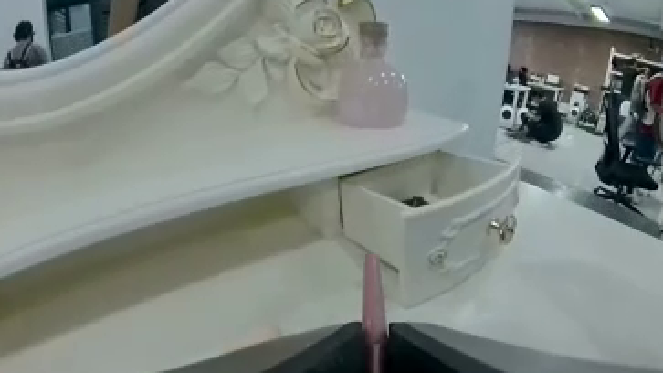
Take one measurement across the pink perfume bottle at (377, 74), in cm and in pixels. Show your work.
Physical size ≈ 6.2 cm
Edge pixels: (342, 74), (402, 74)
Apparent size = 402 − 342 = 60 px
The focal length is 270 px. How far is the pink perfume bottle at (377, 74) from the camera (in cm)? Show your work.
Depth = focal length × physical size / apparent size = 270 × 6.2 / 60 = 27.9 cm
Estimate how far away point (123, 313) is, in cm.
16.2
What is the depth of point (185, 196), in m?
0.150
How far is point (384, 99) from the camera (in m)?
0.270
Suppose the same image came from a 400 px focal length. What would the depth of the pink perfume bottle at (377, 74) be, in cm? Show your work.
Depth = focal length × physical size / apparent size = 400 × 6.2 / 60 = 41.3 cm
